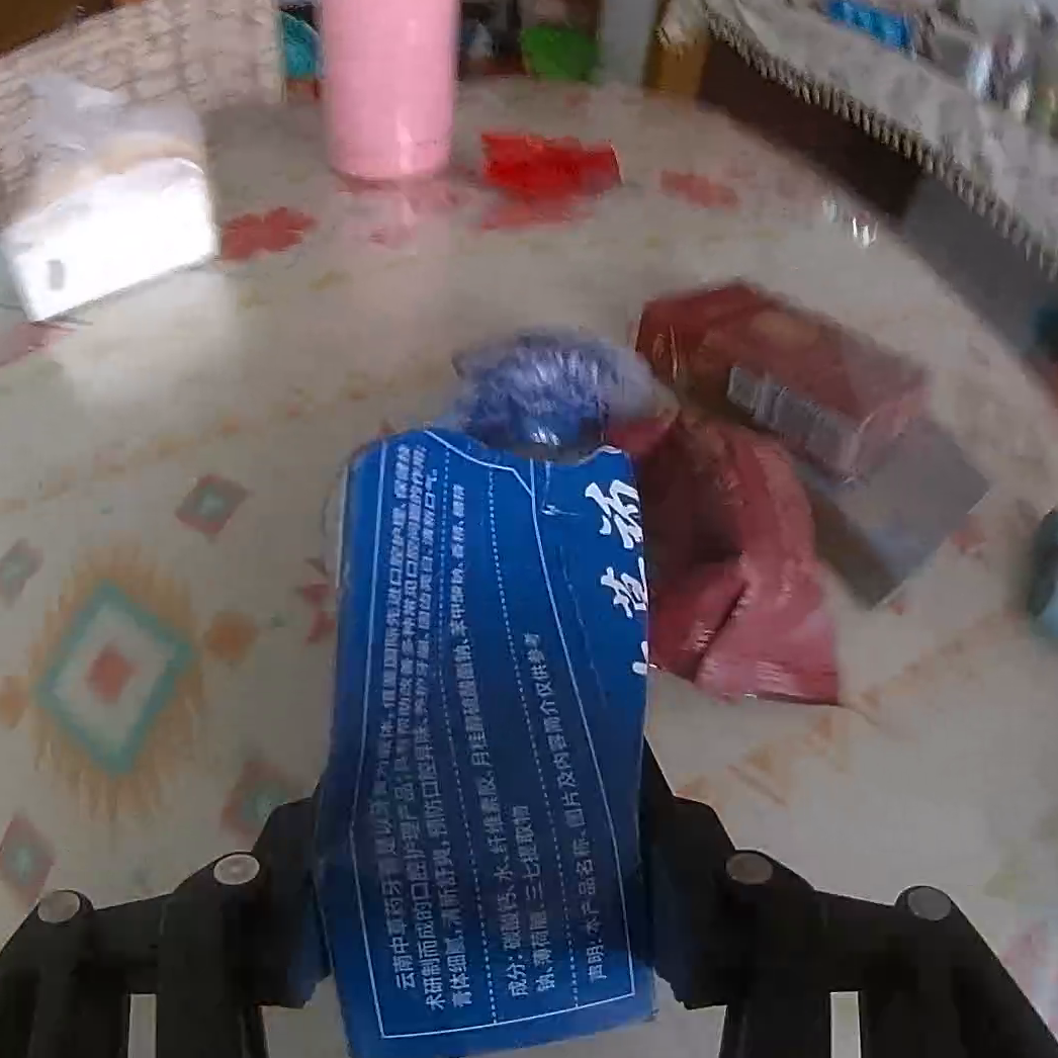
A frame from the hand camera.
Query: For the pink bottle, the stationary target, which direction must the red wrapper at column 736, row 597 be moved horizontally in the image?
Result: left
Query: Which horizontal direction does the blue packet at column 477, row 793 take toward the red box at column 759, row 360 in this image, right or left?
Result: right
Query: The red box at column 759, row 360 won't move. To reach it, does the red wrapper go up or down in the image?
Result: up
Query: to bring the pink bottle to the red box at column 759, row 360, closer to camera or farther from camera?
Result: closer
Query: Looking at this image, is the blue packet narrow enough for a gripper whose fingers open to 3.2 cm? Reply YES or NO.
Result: NO
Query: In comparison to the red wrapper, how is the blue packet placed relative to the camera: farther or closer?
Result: closer
